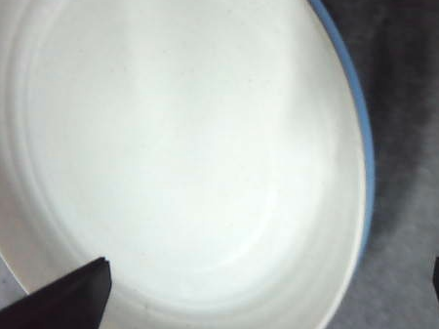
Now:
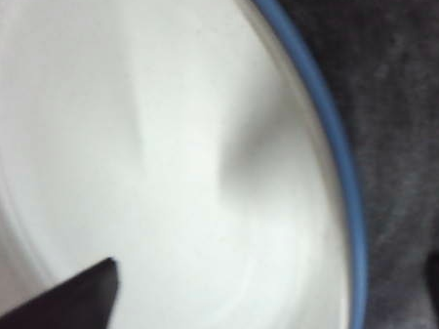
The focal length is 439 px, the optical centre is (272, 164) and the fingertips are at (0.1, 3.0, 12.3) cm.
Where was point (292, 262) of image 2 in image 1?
[307, 188]
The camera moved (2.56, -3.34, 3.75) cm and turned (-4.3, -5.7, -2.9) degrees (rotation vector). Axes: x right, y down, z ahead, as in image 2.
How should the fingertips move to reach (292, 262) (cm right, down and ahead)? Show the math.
In image 1: (307, 188)
Lens distortion: small
Corrected for the turn = (307, 188) rotated by (4.3, 5.7, 2.9) degrees = (351, 158)
Shift in y = 158 - 262 = -104 px
Pixels from centre = 158 - 164 = -6 px
Depth = (focal length * move down - pixels from centre * move ahead) / shift = (439 * (-3.34) - (-6) * 3.75) / (-104) = (-1466.26 - (-22.5)) / (-104) = -1443.76 / (-104) = 13.9 cm
Right of the camera = (x - centre x) * depth / focal length = (292 - 272) * 13.9 / 439 = 0.6 cm
Down from the camera = (y - centre y) * depth / focal length = (262 - 164) * 13.9 / 439 = 3.1 cm
From the fingertips = (right, down, depth) - fingertips = (0.6, 3.1, 13.9) - (0.1, 3.0, 12.3) = (0.5, 0.1, 1.6) cm
Between the fingers? maybe
